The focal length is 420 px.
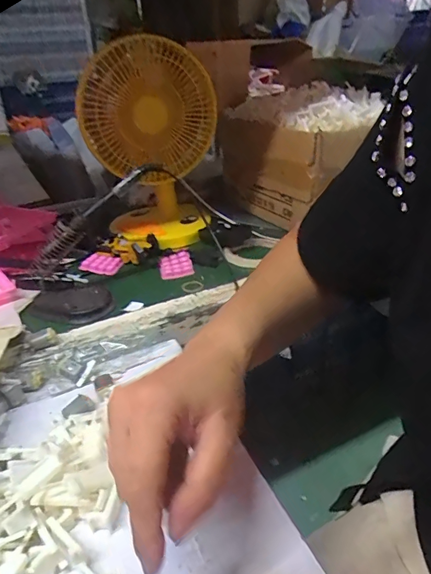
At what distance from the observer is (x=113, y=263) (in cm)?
69.4

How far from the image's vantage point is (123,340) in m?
0.502

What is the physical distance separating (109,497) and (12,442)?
0.135 m

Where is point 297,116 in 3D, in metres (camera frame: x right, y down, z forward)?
(0.137, -0.284, 0.698)

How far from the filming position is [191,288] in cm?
62.3

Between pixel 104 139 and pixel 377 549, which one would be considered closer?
pixel 377 549

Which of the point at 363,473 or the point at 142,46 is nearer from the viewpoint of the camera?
the point at 142,46

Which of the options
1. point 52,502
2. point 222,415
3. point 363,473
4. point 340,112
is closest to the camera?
point 222,415

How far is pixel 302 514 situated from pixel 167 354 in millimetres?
759

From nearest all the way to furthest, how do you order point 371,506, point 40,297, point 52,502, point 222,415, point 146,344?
point 222,415 < point 52,502 < point 371,506 < point 146,344 < point 40,297

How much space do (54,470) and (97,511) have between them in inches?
1.82

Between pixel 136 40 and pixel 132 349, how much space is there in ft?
1.522

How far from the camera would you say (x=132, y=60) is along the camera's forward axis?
0.648 metres

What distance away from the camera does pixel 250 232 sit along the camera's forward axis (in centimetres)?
71.8

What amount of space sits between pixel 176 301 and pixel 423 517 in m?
0.355

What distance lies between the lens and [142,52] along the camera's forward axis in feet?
2.174

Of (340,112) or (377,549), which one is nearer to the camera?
(377,549)

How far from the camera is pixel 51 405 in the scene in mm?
432

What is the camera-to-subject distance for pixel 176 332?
20.98 inches

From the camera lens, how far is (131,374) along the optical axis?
46.9 centimetres

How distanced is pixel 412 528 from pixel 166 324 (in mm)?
328

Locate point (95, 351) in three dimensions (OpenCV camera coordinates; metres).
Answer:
(-0.139, 0.075, 0.487)

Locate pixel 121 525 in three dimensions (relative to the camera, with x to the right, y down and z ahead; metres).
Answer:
(-0.072, 0.181, 0.319)
